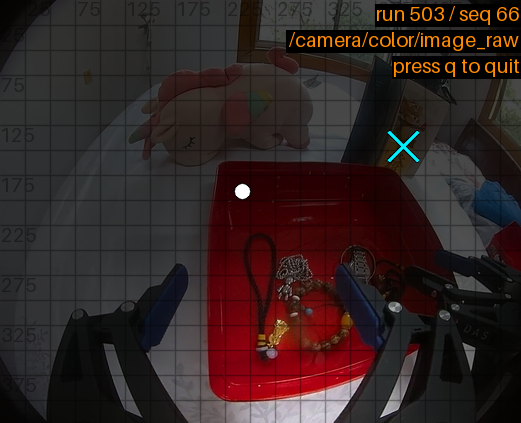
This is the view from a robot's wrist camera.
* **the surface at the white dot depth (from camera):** 25.9 centimeters
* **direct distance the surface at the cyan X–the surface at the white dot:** 29.4 centimeters
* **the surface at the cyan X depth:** 28.0 centimeters
